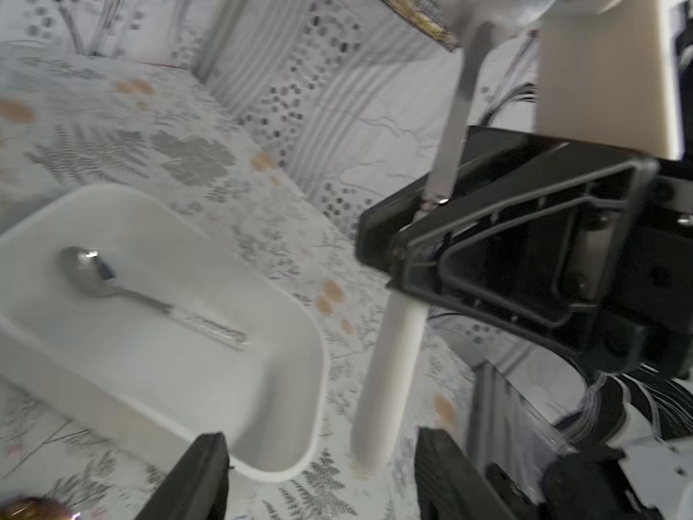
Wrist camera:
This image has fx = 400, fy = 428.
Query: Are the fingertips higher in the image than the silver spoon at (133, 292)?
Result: No.
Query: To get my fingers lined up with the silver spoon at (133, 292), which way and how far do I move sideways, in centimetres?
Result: Something like 15.8 centimetres to the left.
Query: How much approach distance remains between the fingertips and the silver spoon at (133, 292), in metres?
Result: 0.223 metres.
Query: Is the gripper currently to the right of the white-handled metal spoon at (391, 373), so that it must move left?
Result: no
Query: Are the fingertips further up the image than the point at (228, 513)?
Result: Yes.
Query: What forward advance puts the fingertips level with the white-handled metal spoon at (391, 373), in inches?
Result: Roughly 1.1 inches.
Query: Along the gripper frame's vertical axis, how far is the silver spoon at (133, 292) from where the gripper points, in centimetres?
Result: You'd move 12.4 centimetres down.
